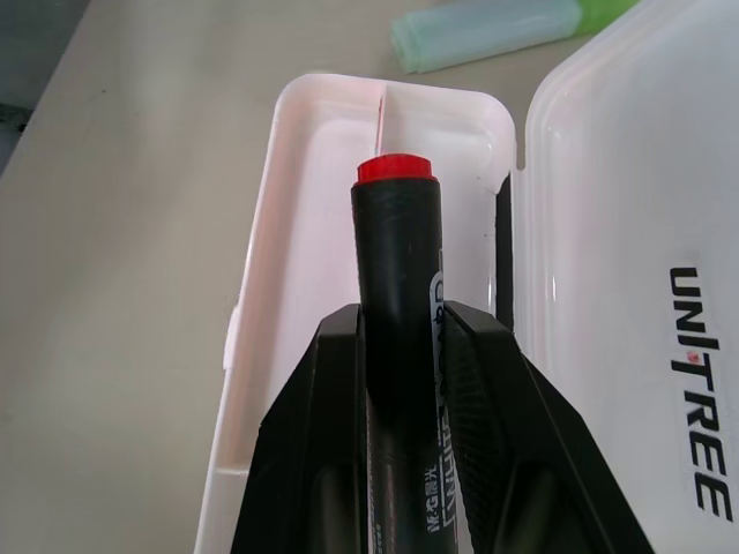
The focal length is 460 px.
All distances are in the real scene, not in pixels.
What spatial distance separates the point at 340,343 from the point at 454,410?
26 millimetres

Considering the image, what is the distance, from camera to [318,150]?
0.168 metres

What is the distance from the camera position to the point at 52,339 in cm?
14.9

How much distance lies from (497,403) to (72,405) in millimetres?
138

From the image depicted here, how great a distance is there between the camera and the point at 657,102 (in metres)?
0.116

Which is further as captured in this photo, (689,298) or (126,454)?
(126,454)

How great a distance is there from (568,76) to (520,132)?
3.6 cm

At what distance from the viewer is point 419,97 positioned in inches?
6.48

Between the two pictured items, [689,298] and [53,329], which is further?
[53,329]

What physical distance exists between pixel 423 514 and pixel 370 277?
0.049 meters

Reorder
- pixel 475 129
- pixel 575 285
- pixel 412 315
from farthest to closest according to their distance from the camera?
pixel 475 129, pixel 575 285, pixel 412 315

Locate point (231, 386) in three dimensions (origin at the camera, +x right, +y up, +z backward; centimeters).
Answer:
(-4.2, -3.4, -14.3)

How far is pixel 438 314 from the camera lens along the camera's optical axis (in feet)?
0.305

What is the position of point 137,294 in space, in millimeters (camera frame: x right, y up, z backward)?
(-77, -6, -154)

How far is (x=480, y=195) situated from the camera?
0.166 metres

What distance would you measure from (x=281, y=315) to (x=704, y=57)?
0.132 meters

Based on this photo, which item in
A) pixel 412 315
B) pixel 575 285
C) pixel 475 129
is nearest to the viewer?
pixel 412 315

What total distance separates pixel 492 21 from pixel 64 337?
20.4 cm

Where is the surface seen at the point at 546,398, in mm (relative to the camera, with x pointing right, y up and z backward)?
(27, -18, -68)

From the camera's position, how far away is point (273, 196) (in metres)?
0.157

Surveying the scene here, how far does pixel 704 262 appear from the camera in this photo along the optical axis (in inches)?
3.96

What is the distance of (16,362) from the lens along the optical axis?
0.479 feet

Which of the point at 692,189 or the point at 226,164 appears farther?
the point at 226,164
